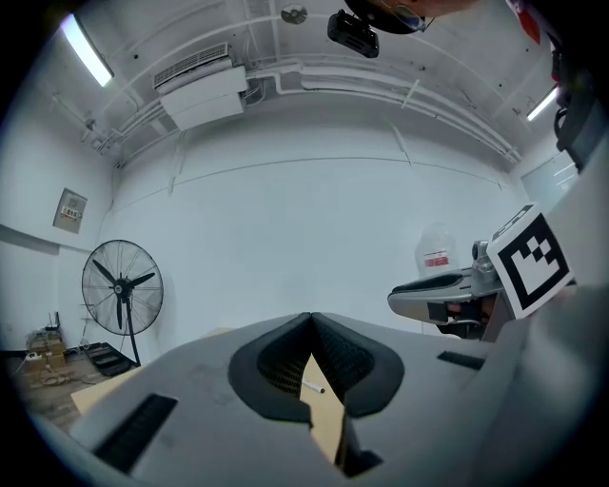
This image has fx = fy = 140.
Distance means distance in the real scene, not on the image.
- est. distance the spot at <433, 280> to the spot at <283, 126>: 1830 mm.
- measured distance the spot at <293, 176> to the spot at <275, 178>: 155 mm.
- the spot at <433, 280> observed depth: 150 mm.
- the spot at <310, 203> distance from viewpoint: 1101 mm.
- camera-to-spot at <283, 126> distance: 1318 mm.
